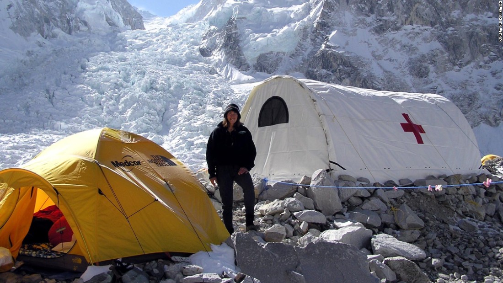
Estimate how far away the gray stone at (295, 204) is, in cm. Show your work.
Opposite edges: (283, 205), (303, 205)
Actual size: about 31.0 cm
Apparent size = 303 - 283 = 20 px
Focal length: about 390 px
Depth = focal length * actual size / apparent size = 390 * 31.0 / 20 = 604.5 cm
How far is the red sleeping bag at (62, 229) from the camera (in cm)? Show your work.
Opposite edges: (61, 216), (69, 242)
Actual size: about 30.1 cm
Apparent size = sqrt((69 - 61)^2 + (242 - 216)^2) = 27 px
Depth = focal length * actual size / apparent size = 390 * 30.1 / 27 = 434.8 cm
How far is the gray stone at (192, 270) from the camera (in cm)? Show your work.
Opposite edges: (182, 272), (203, 269)
Actual size: about 21.1 cm
Apparent size = sqrt((203 - 182)^2 + (272 - 269)^2) = 21 px
Depth = focal length * actual size / apparent size = 390 * 21.1 / 21 = 391.9 cm
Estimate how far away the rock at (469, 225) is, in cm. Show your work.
Opposite edges: (458, 222), (478, 229)
Actual size: about 36.0 cm
Apparent size = sqrt((478 - 458)^2 + (229 - 222)^2) = 21 px
Depth = focal length * actual size / apparent size = 390 * 36.0 / 21 = 668.6 cm
